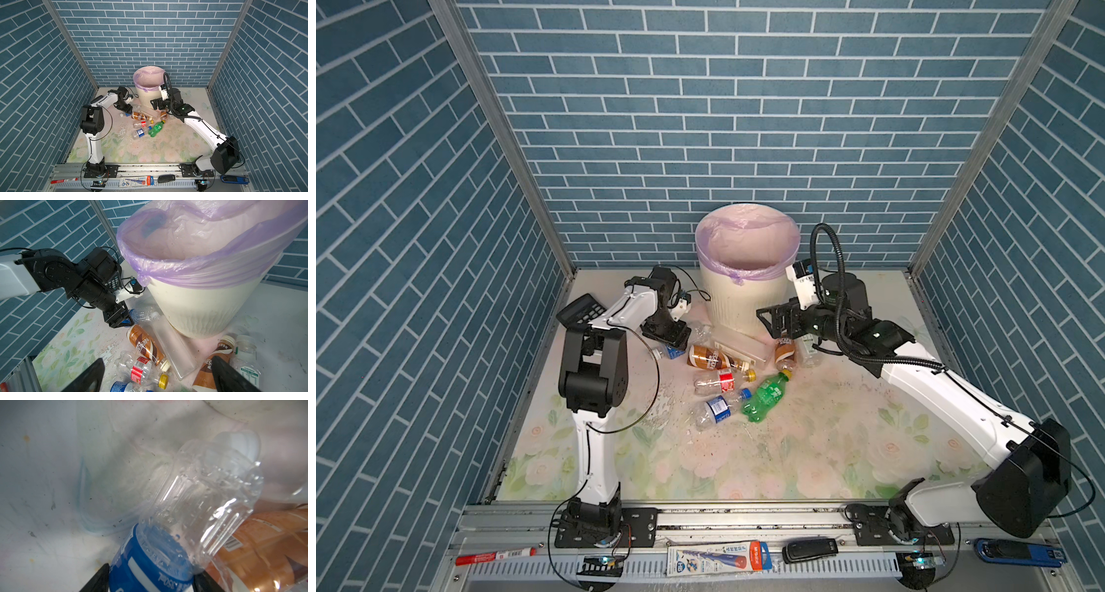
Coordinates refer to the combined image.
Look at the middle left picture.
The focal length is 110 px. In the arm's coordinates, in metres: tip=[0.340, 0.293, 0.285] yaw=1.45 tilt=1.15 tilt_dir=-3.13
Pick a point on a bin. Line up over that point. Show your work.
Bin: pixel (199, 307)
Going straight down, the gripper lands at: (183, 380)
Gap right in the image ≈ 0.058 m
Gap up in the image ≈ 0.082 m
Image right, in the arm's axes = (cos(yaw), sin(yaw)) = (cos(1.45), sin(1.45)) = (0.121, 0.993)
Image up, in the arm's axes = (-sin(yaw), cos(yaw)) = (-0.993, 0.121)
Move = gap right × image right + gap up × image up = 0.058 × (0.121, 0.993) + 0.082 × (-0.993, 0.121) = (-0.074, 0.068) m
Goal = tip + move = (0.340, 0.293) + (-0.074, 0.068) = (0.266, 0.361) m
Length of the move = √((-0.074)² + 0.068²) = 0.100 m
Lined up before the move (within 0.02 m)? 0.100 ≥ 0.02, so no
